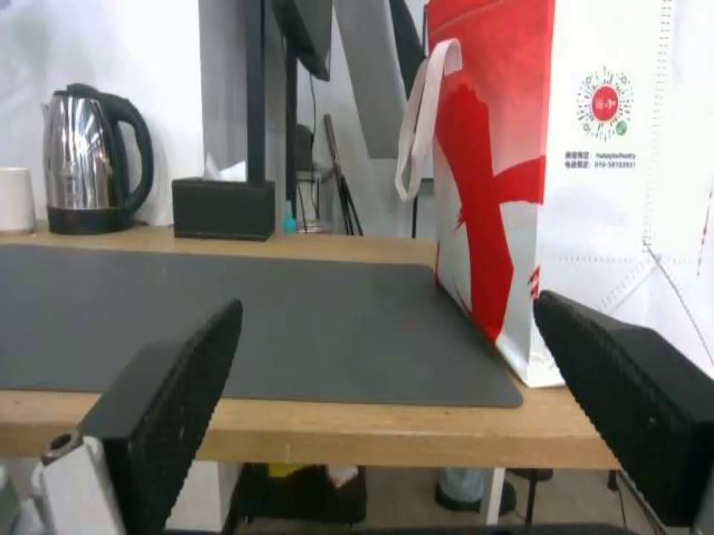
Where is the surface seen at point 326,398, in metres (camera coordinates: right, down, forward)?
(-0.026, 0.081, 0.302)

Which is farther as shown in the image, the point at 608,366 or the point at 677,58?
the point at 677,58

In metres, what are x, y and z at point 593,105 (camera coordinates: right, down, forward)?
(0.192, -0.100, 0.292)

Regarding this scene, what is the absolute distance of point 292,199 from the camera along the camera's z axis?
1.307 m

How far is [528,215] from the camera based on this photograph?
31.4 cm

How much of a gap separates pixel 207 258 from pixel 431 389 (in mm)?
485

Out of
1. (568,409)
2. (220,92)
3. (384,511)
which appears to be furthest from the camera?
(384,511)

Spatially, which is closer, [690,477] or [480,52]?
[690,477]

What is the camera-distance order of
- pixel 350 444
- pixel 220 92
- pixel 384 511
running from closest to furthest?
pixel 350 444
pixel 220 92
pixel 384 511

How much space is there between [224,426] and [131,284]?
1.146ft

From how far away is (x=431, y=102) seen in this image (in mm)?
362

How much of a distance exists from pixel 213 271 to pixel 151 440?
0.558 meters

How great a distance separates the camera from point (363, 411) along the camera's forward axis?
0.946 feet

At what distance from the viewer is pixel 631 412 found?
8.3 centimetres

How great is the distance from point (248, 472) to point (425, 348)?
45.62 inches

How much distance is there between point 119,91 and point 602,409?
1.047m

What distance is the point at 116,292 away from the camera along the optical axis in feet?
1.618

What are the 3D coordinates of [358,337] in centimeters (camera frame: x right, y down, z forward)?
(0.0, 5.7, 40.5)

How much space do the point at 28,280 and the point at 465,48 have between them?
62.4 centimetres

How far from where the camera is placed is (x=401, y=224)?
131.52 inches

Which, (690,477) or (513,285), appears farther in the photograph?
(513,285)

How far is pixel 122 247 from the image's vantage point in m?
0.694

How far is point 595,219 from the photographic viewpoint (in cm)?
30.4
